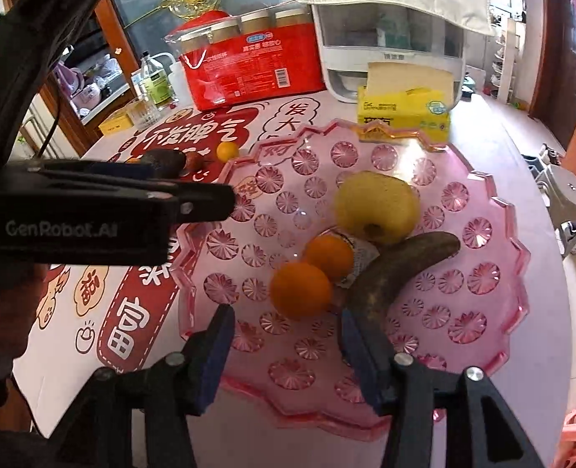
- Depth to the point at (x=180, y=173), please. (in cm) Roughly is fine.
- 38 cm, roughly.
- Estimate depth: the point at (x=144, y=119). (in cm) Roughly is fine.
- Maybe 58 cm.
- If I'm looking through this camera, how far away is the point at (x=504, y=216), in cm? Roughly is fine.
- The depth is 15 cm.
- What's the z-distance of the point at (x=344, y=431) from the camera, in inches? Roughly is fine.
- Its depth is about 4 in.
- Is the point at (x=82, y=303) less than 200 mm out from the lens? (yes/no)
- no
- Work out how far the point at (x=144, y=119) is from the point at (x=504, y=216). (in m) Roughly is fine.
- I get 0.78 m.
